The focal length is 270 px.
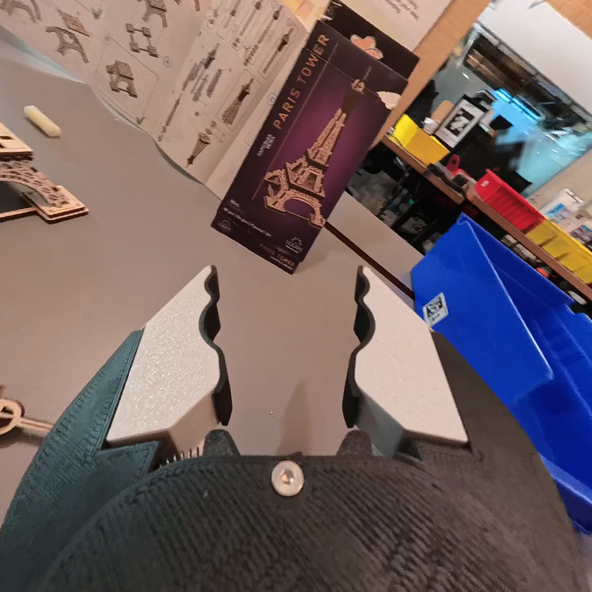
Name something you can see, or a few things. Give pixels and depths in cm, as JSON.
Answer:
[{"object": "dark product box", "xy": [310, 149], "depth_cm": 23.8}, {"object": "small white stick", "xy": [42, 121], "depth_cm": 19.9}]

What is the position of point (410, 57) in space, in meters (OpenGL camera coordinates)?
(0.099, 0.208, -0.235)

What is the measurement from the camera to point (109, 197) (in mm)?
201

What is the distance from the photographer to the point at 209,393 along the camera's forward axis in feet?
0.23

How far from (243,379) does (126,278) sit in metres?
0.10

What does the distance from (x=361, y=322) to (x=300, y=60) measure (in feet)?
0.79

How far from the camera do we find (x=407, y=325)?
0.09 metres

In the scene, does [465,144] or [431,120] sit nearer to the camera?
[465,144]

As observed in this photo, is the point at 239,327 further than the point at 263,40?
No

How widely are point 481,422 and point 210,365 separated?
69 millimetres

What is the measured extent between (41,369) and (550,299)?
56.2cm

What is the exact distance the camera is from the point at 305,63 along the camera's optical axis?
0.22 m

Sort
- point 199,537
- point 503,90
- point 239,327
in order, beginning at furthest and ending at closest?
point 503,90
point 239,327
point 199,537

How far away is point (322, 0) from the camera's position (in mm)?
247

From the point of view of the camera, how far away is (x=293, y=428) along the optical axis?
0.17 metres

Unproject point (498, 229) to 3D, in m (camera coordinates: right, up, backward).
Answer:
(1.046, 0.347, -1.426)

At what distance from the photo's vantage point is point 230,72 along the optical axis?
239mm

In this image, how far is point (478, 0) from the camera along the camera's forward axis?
241 millimetres
